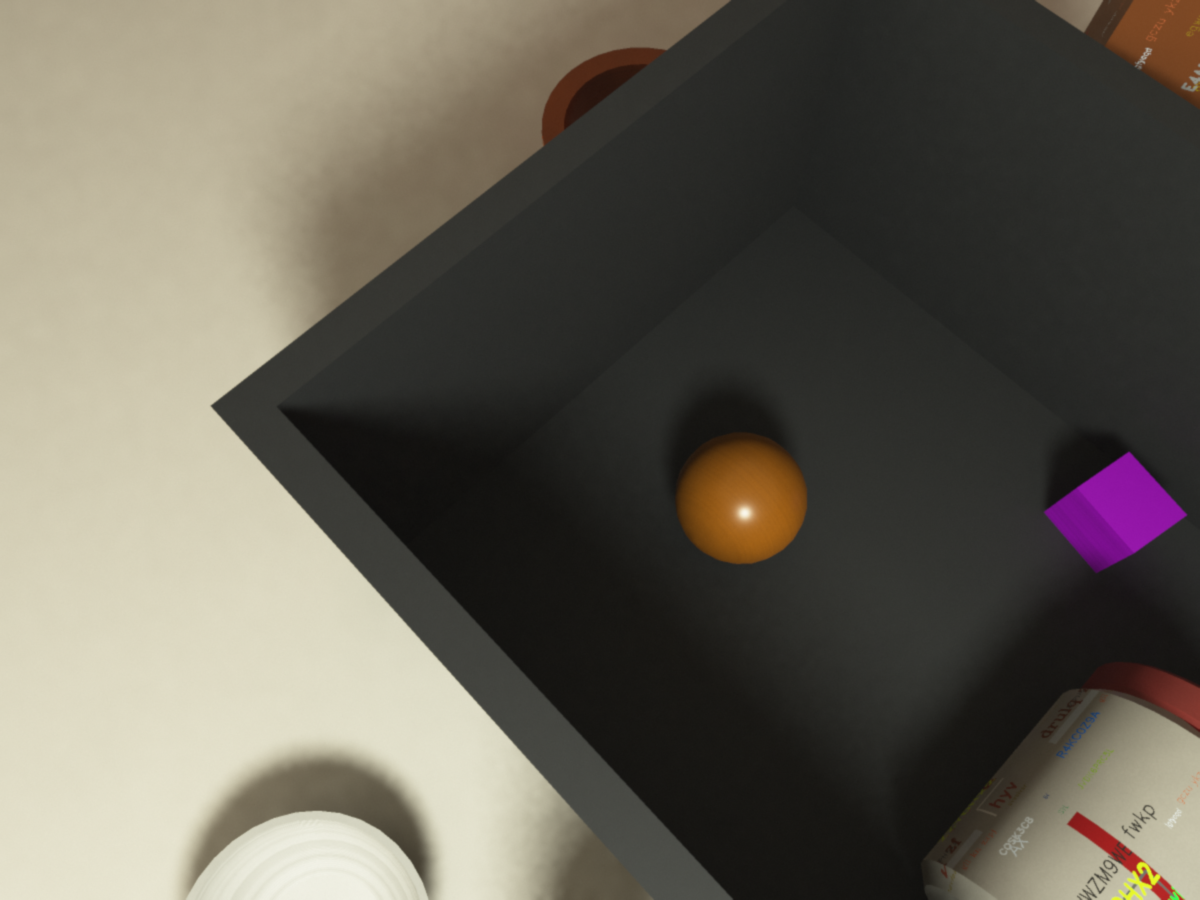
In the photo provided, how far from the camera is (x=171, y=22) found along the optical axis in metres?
0.561

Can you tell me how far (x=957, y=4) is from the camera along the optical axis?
1.138ft

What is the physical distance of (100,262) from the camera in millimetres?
501

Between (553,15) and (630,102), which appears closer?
(630,102)

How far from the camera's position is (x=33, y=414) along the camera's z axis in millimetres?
470

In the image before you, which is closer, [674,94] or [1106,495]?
[674,94]

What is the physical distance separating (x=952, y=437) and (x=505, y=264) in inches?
9.70

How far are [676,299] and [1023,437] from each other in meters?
0.178

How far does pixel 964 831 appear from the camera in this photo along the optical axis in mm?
344

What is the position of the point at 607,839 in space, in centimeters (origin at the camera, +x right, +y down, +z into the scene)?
(0.2, 9.7, 24.0)

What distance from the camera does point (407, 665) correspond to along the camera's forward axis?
0.424 m

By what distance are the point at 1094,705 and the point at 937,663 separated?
0.077m

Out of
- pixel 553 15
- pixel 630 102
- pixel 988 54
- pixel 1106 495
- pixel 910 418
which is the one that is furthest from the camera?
pixel 553 15

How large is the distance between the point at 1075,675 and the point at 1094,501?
7.6cm

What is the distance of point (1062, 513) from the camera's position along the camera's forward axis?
1.418ft

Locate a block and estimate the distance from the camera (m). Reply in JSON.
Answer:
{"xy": [1115, 513], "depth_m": 0.409}

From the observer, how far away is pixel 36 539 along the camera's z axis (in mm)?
447

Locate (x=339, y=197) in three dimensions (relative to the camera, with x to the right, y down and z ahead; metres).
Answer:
(-0.139, -0.135, 0.515)
